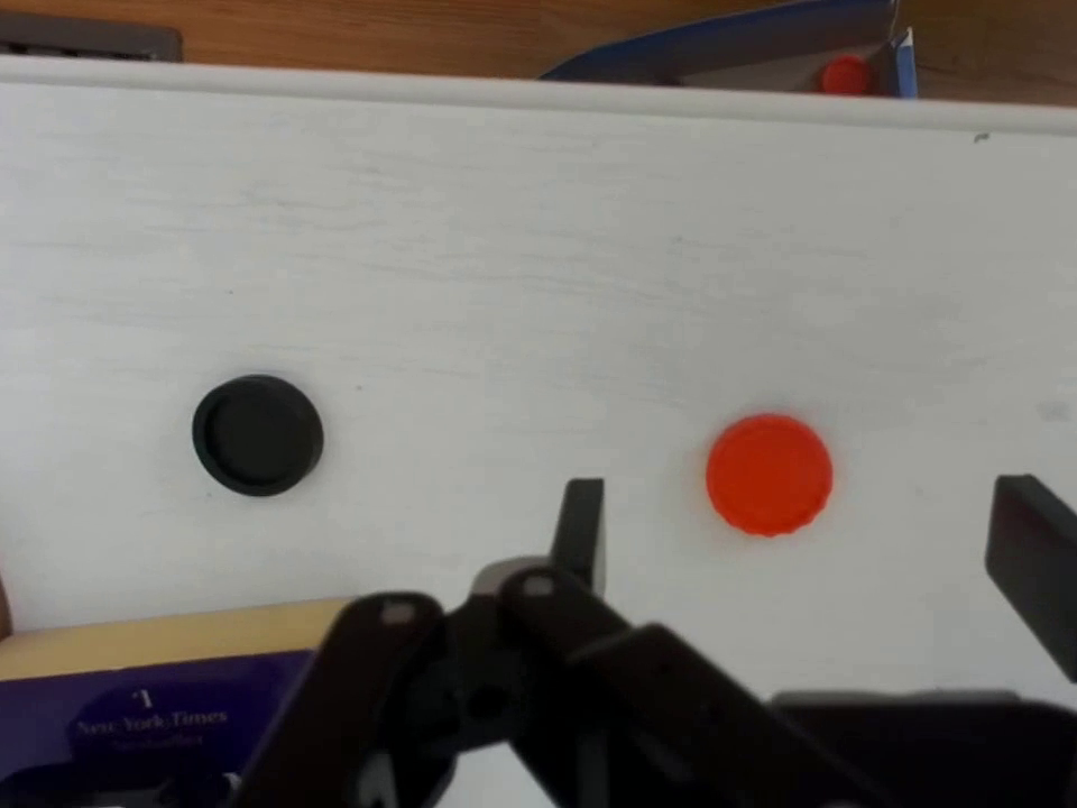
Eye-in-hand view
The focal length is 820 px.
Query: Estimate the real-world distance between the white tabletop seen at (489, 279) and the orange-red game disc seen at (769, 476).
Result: 8.6 centimetres
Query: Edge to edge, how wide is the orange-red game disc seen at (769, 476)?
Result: 3.3 centimetres
